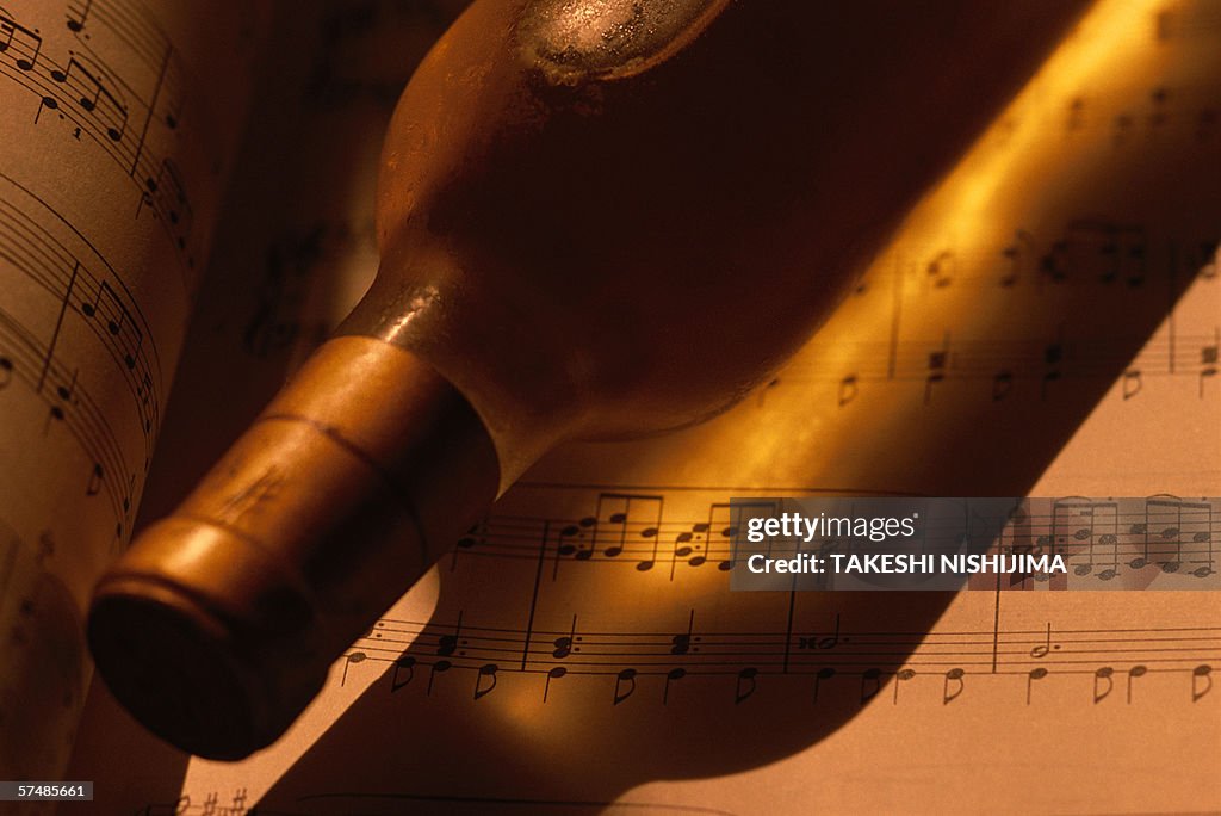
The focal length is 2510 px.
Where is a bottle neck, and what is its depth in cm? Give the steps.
Pixel: (291, 546)
Edges: (137, 715), (445, 381)
Apparent size = √((445 - 137)² + (715 - 381)²) = 454 px
Actual size ≈ 5.7 cm
Distance = focal length · actual size / apparent size = 2510 · 5.7 / 454 = 31.5 cm
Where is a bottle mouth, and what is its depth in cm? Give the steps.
Pixel: (206, 641)
Edges: (125, 567), (292, 721)
Apparent size = √((292 - 125)² + (721 - 567)²) = 227 px
Actual size ≈ 2.8 cm
Distance = focal length · actual size / apparent size = 2510 · 2.8 / 227 = 31.0 cm
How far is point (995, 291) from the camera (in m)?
0.404
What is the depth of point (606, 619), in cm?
36.2
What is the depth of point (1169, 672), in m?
0.346
